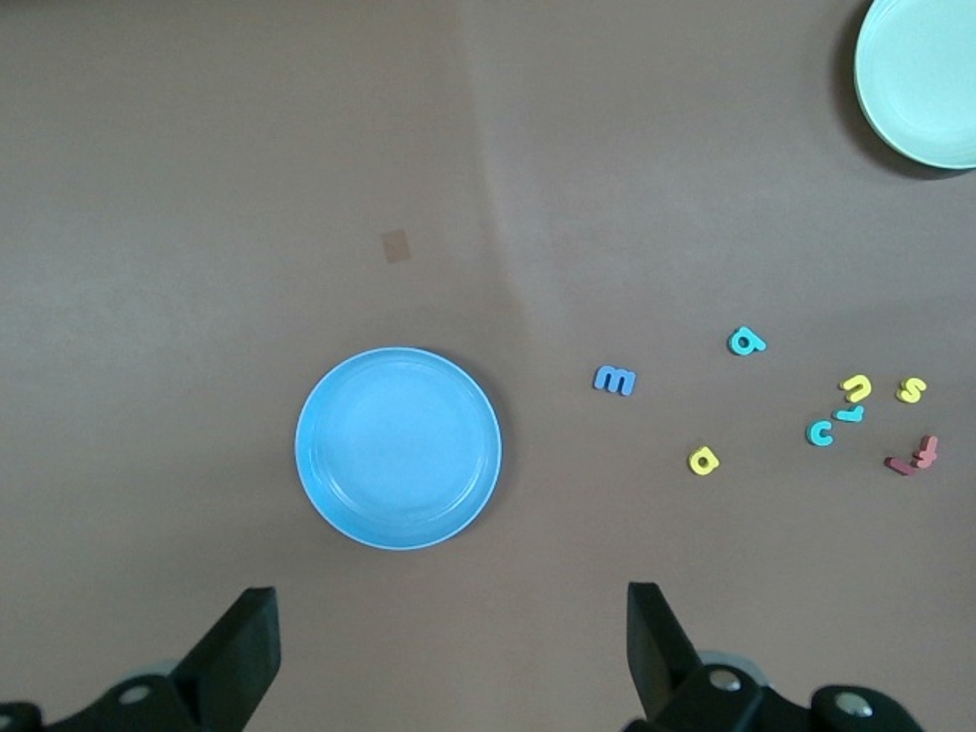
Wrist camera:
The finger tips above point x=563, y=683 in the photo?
Yes.
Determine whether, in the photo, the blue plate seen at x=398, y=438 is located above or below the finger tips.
The blue plate seen at x=398, y=438 appears above the finger tips in the photo.
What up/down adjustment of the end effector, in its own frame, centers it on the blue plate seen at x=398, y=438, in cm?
It's 4cm down in the gripper's frame.
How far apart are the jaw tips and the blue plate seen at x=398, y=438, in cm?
About 43cm straight-line.
